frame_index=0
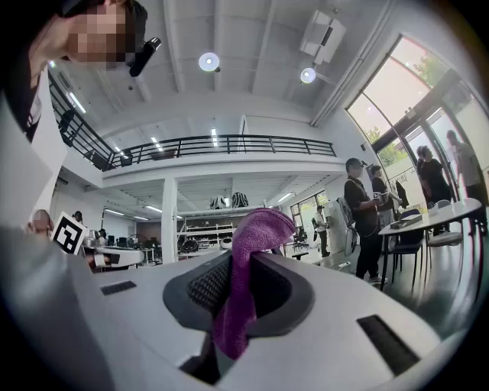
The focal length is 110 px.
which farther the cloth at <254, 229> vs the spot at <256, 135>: spot at <256, 135>
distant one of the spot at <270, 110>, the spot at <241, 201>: spot at <270, 110>
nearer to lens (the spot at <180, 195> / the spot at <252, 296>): spot at <252, 296>
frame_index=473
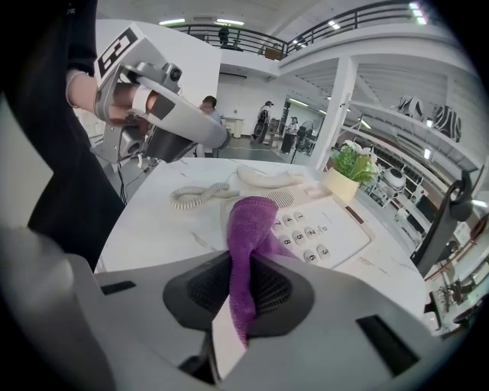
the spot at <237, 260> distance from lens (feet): 0.3
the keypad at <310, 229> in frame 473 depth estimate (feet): 0.5
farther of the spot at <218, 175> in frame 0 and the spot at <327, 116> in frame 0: spot at <327, 116> in frame 0
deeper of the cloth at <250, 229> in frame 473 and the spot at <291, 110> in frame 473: spot at <291, 110> in frame 473
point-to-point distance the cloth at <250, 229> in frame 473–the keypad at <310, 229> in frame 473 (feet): 0.3
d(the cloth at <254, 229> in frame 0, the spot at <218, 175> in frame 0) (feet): 8.4
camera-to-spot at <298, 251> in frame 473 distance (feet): 0.4
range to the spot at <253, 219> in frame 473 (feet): 0.4
